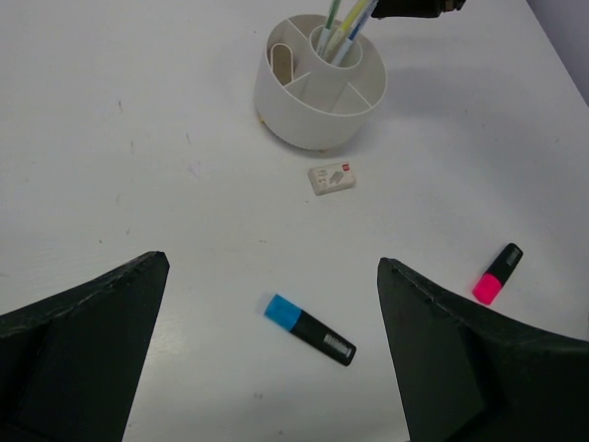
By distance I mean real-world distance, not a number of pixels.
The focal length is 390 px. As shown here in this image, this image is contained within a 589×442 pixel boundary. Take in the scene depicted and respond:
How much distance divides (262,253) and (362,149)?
20.8 cm

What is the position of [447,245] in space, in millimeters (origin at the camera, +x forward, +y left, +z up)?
(514, -199, -32)

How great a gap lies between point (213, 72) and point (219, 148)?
0.115 meters

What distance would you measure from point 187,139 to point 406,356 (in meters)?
0.404

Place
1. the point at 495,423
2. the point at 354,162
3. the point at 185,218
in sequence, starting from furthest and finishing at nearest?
the point at 354,162
the point at 185,218
the point at 495,423

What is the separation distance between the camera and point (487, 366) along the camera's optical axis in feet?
0.224

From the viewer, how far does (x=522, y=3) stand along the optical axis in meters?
0.794

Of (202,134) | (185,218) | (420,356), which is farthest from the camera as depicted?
(202,134)

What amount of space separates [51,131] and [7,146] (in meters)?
0.044

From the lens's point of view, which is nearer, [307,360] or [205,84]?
[307,360]

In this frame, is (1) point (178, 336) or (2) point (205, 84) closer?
(1) point (178, 336)

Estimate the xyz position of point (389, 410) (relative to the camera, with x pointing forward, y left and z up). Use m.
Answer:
(0.414, -0.100, -0.201)

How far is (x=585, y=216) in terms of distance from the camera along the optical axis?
0.613m

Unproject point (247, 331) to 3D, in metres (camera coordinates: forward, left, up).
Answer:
(0.400, 0.049, -0.114)

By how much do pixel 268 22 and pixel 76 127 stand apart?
0.311m

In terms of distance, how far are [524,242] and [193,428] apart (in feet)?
1.615

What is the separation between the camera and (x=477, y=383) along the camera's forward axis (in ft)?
0.235

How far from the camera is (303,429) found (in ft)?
1.254

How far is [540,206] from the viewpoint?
0.592 meters

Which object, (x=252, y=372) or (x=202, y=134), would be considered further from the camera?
(x=202, y=134)

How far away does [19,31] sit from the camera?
44.6cm

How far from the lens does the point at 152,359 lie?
1.197ft

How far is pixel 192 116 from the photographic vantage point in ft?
1.549
